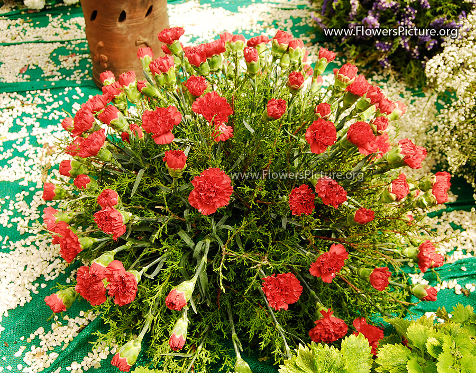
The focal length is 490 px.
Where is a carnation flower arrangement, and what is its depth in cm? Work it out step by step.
Pixel: (239, 202)
Endpoints: (43, 218), (446, 192)
Size in the image = √((446 − 43)² + (218 − 192)²) = 404 px
Physical size ≈ 64.9 cm
Distance from the camera = focal length × physical size ÷ size in the image = 490 × 64.9 ÷ 404 = 78.7 cm
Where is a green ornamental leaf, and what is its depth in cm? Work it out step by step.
Pixel: (356, 354)
Endpoints: (353, 334), (359, 372)
Size in the image = √((359 − 353)² + (372 − 334)²) = 38 px
Physical size ≈ 5.3 cm
Distance from the camera = focal length × physical size ÷ size in the image = 490 × 5.3 ÷ 38 = 68.3 cm
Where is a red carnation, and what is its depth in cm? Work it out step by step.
Pixel: (210, 191)
Endpoints: (198, 210), (223, 172)
Size in the image = √((223 − 198)² + (210 − 172)²) = 45 px
Physical size ≈ 6.0 cm
Distance from the camera = focal length × physical size ÷ size in the image = 490 × 6.0 ÷ 45 = 65.3 cm
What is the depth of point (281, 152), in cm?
81.8
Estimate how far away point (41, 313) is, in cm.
88.3
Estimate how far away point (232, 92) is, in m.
0.85
